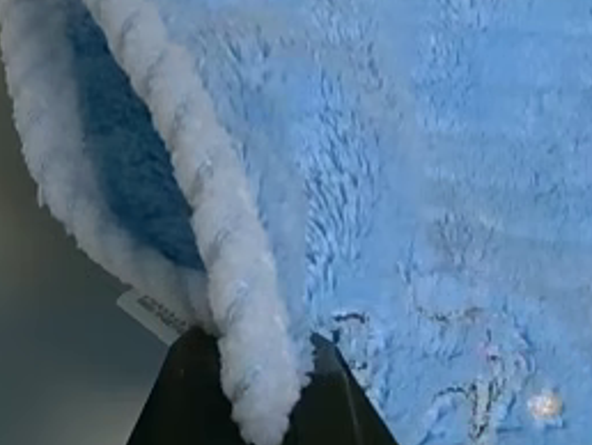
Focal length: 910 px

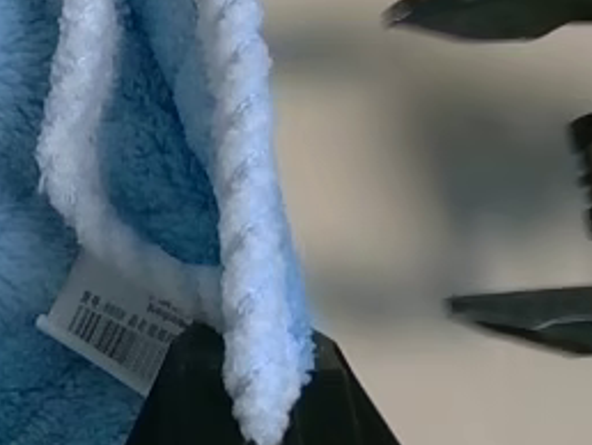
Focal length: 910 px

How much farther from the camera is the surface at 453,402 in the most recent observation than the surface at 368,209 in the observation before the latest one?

5.5 inches

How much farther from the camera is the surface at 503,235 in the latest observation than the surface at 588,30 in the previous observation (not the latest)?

5.4 inches

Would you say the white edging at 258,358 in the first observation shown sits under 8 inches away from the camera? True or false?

True

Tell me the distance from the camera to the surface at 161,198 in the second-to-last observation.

4.6 inches

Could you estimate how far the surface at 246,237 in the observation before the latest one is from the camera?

3.8 inches

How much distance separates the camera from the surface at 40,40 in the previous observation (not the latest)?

4.6 inches

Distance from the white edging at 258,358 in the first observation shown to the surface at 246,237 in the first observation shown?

0.6 inches

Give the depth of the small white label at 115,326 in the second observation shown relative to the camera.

4.8 inches

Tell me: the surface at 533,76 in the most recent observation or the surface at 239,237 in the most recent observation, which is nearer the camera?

The surface at 239,237 in the most recent observation

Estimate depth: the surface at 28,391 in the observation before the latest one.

5.7 inches

